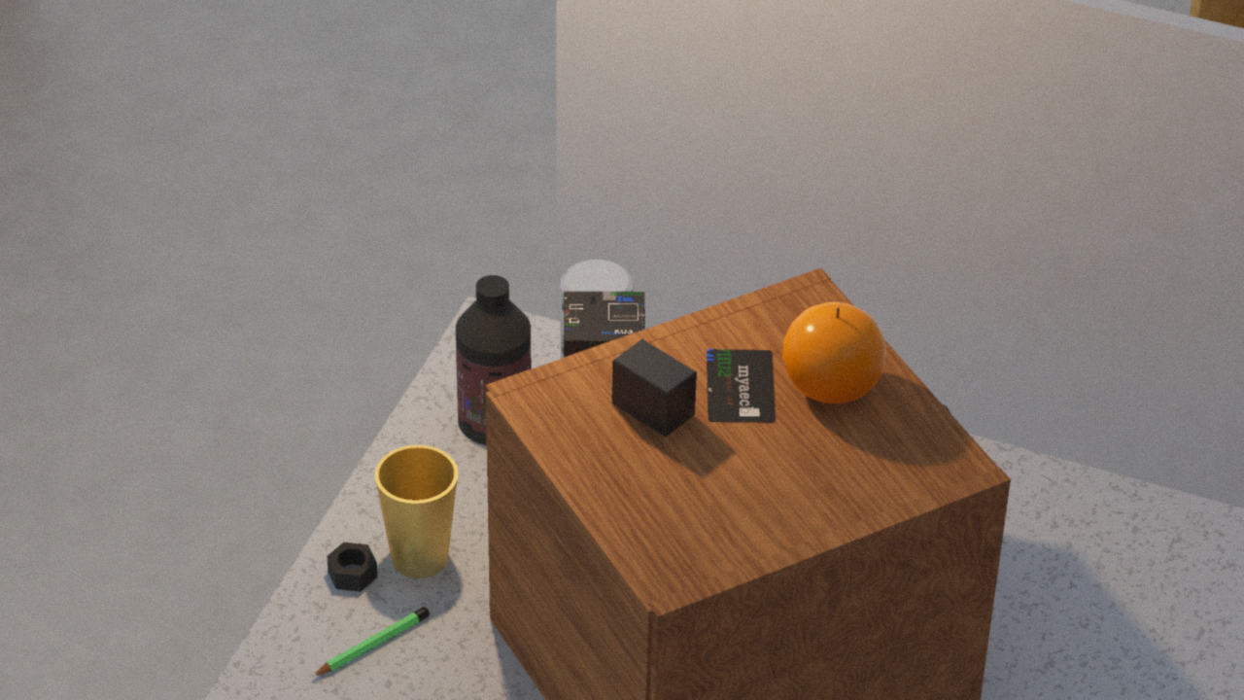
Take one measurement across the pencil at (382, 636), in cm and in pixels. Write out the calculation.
Actual size: about 11.8 cm
Opposite edges: (312, 676), (428, 610)
Size in pixels = sqrt((428 - 312)^2 + (676 - 610)^2) = 133 px
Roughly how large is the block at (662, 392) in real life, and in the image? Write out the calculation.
Actual size: about 7.8 cm
Opposite edges: (612, 361), (694, 413)
Size in pixels = sqrt((694 - 612)^2 + (413 - 361)^2) = 97 px
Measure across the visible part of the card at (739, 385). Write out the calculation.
Actual size: about 5.3 cm
Opposite edges: (708, 385), (773, 385)
Size in pixels = 773 - 708 = 65 px
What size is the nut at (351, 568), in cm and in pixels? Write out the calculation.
Actual size: about 4.5 cm
Opposite edges: (350, 542), (353, 591)
Size in pixels = sqrt((353 - 350)^2 + (591 - 542)^2) = 49 px
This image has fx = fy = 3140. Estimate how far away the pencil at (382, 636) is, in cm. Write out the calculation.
Depth = focal length * actual size / size in pixels = 3140 * 11.8 / 133 = 278.6 cm
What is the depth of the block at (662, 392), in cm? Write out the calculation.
Depth = focal length * actual size / size in pixels = 3140 * 7.8 / 97 = 252.5 cm
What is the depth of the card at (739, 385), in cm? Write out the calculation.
Depth = focal length * actual size / size in pixels = 3140 * 5.3 / 65 = 256.0 cm
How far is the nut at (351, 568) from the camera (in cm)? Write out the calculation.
Depth = focal length * actual size / size in pixels = 3140 * 4.5 / 49 = 288.4 cm
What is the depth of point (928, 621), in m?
2.529
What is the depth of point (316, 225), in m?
4.146
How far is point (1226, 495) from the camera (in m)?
3.162
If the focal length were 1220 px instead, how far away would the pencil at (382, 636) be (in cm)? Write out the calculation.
Depth = focal length * actual size / size in pixels = 1220 * 11.8 / 133 = 108.2 cm
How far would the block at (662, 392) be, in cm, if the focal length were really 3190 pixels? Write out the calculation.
Depth = focal length * actual size / size in pixels = 3190 * 7.8 / 97 = 256.5 cm
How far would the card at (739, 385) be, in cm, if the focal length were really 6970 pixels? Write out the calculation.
Depth = focal length * actual size / size in pixels = 6970 * 5.3 / 65 = 568.3 cm
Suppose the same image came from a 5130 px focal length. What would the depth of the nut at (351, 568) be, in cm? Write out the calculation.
Depth = focal length * actual size / size in pixels = 5130 * 4.5 / 49 = 471.1 cm
